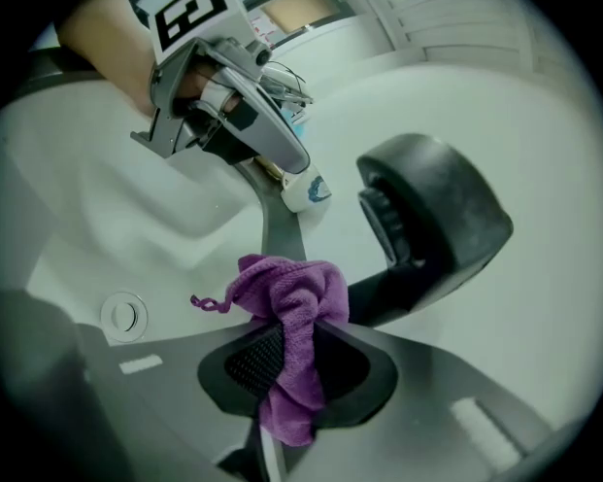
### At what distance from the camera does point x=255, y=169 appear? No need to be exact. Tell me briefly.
Depth: 28 centimetres.

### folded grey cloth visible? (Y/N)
N

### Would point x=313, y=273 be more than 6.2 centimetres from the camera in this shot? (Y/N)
Y

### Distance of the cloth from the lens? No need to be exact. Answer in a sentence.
The depth is 9 centimetres.

